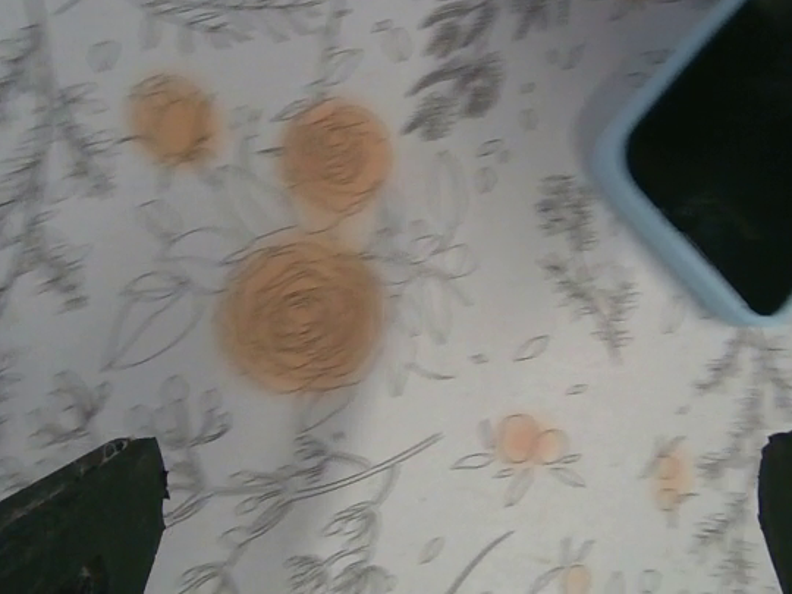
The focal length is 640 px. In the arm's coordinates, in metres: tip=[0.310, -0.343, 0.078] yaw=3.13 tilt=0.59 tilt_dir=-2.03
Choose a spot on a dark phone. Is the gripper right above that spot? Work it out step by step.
Dark phone: pixel (751, 165)
Where the gripper would land: (384, 401)
Offset right in the picture ≈ 0.105 m
Offset up in the picture ≈ 0.063 m
Picture right, in the arm's axes = (cos(yaw), sin(yaw)) = (cos(3.13), sin(3.13)) = (-1.000, 0.012)
Picture up, in the arm's axes = (-sin(yaw), cos(yaw)) = (-0.012, -1.000)
Move = offset right × picture right + offset up × picture up = 0.105 × (-1.000, 0.012) + 0.063 × (-0.012, -1.000) = (-0.106, -0.062) m
Target = tip + move = (0.310, -0.343) + (-0.106, -0.062) = (0.204, -0.405) m
Length of the move = √((-0.106)² + (-0.062)²) = 0.123 m
Lined up (within 0.02 m)? 0.123 ≥ 0.02, so no
